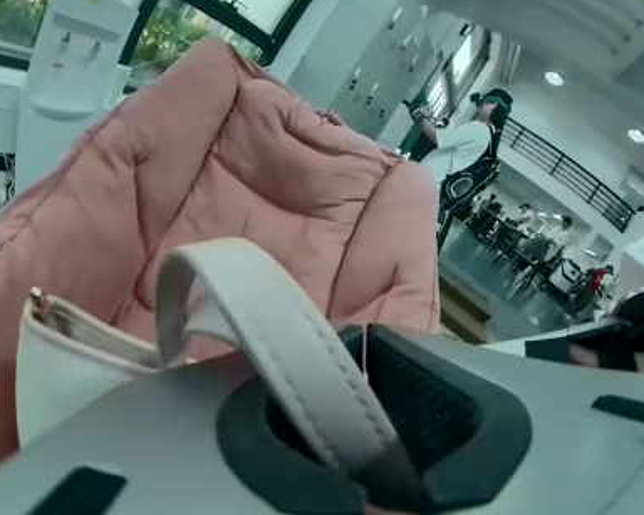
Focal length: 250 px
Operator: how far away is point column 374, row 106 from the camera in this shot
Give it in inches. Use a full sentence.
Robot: The distance from the camera to point column 374, row 106 is 69.9 in.
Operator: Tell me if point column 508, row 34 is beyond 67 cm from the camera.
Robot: yes
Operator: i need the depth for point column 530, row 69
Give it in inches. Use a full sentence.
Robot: The depth of point column 530, row 69 is 105.4 in.
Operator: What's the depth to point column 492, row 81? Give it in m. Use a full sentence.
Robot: From where the picture was taken, point column 492, row 81 is about 3.177 m away.
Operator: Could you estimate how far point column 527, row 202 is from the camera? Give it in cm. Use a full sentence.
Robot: Along the camera's viewing axis, point column 527, row 202 is 355.6 cm out.
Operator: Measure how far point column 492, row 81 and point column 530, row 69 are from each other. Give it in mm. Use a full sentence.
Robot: A string stretched from point column 492, row 81 to point column 530, row 69 would measure 743 mm.
